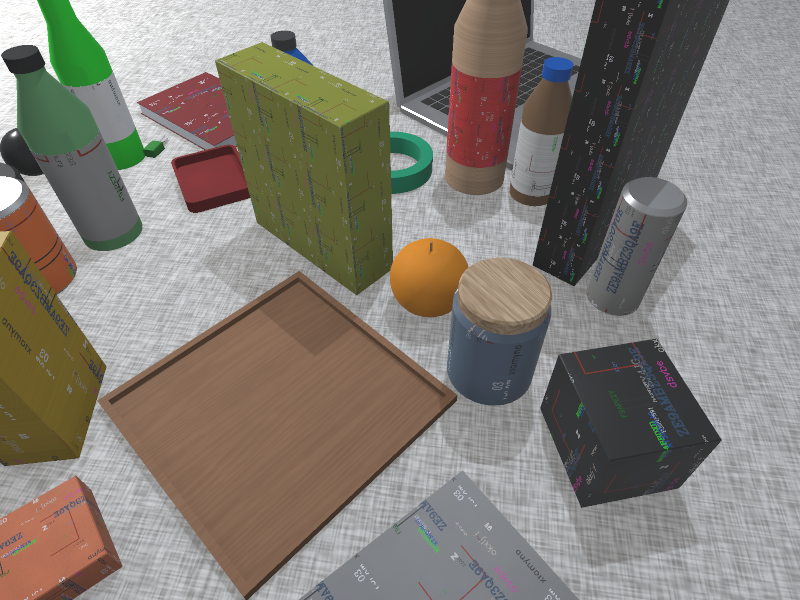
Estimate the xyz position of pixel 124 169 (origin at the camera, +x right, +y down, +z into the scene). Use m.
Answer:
(-0.365, -0.173, 0.725)

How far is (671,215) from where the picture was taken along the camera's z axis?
1.474 ft

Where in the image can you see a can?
[635,244]

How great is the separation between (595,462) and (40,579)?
1.250 feet

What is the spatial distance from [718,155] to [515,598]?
2.113 ft

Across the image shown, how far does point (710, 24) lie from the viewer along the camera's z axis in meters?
0.494

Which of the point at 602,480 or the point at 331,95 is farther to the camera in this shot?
the point at 331,95

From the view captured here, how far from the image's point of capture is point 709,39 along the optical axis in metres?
0.520

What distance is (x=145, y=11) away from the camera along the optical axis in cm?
109.0

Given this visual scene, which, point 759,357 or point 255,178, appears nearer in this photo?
point 759,357

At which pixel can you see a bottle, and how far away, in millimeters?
(541, 134), 595 millimeters

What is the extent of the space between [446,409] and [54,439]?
0.313 meters

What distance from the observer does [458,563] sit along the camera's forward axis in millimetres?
383

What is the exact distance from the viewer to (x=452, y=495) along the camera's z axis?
41.6 centimetres

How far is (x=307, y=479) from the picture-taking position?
433 mm

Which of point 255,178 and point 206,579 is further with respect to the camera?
point 255,178

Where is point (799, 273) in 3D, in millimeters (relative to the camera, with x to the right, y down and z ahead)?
(428, -28, 585)

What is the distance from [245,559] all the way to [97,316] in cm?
30.4

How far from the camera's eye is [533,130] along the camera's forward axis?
1.960 ft
